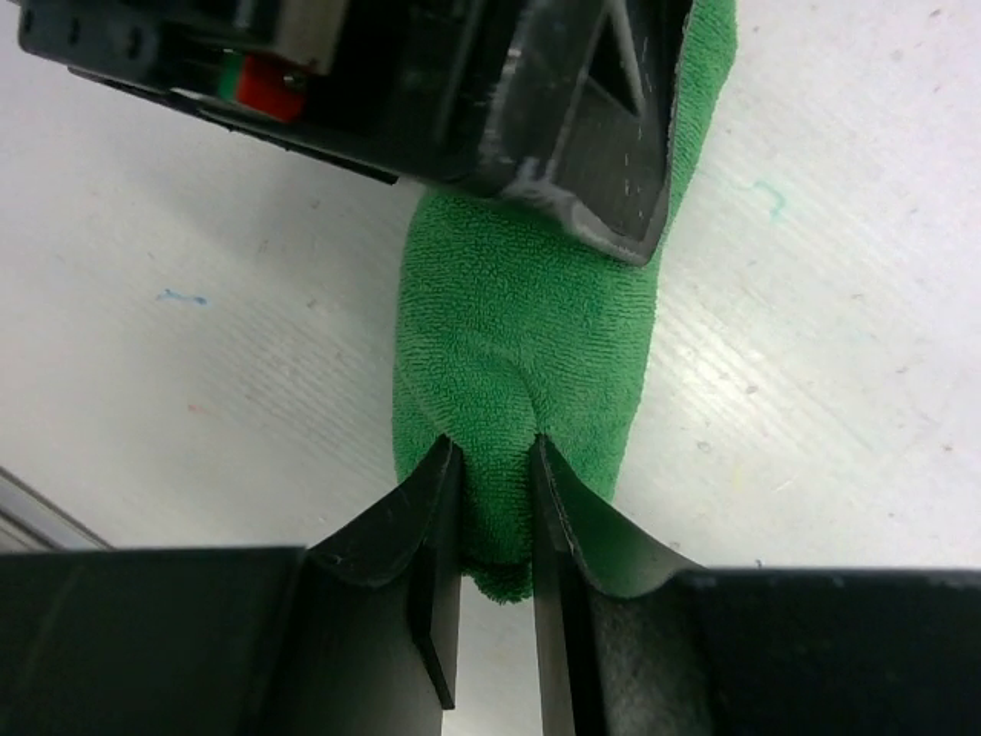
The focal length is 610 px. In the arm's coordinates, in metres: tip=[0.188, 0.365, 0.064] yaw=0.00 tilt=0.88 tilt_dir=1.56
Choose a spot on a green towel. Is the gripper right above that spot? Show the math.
Green towel: pixel (523, 341)
Spot straight below the gripper: (497, 450)
Gap right in the image: about 0.006 m
Gap up in the image: about 0.026 m
Image right, in the arm's axes = (cos(yaw), sin(yaw)) = (cos(0.00), sin(0.00)) = (1.000, 0.000)
Image up, in the arm's axes = (-sin(yaw), cos(yaw)) = (0.000, 1.000)
Move = gap right * image right + gap up * image up = 0.006 * (1.000, 0.000) + 0.026 * (0.000, 1.000) = (0.006, 0.026) m
Goal = tip + move = (0.188, 0.365) + (0.006, 0.026) = (0.194, 0.391) m
Distance to move = sqrt(0.006^2 + 0.026^2) = 0.027 m
Lined up (within 0.02 m)? 0.027 >= 0.02, so no
